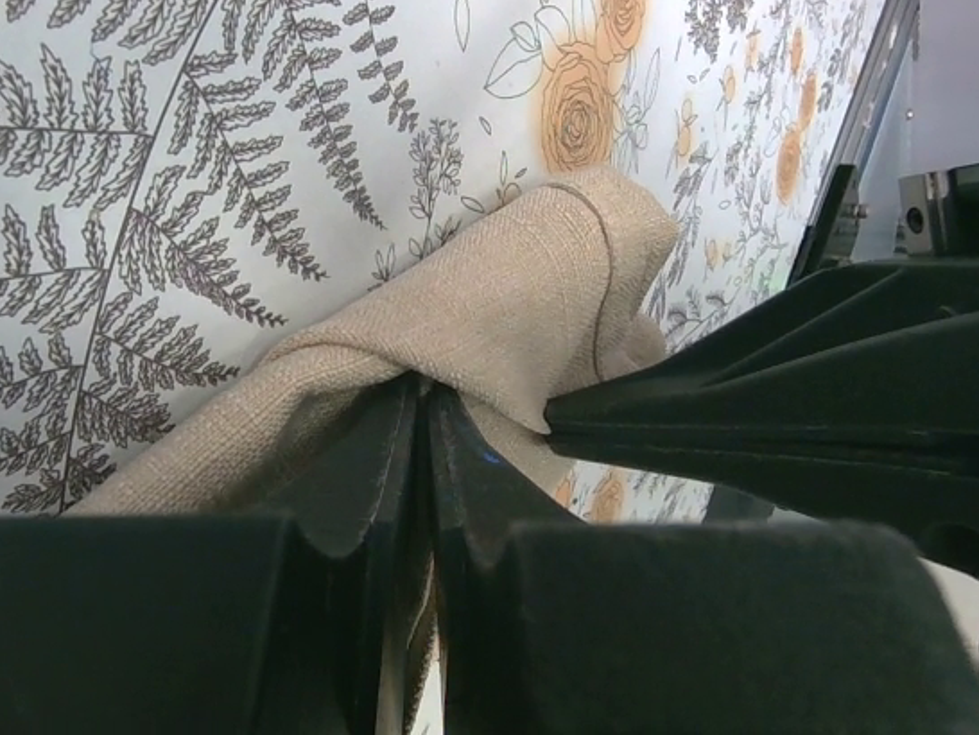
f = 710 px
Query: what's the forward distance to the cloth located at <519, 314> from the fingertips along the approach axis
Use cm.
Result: ~1.2 centimeters
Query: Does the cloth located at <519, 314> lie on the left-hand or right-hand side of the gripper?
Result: Right
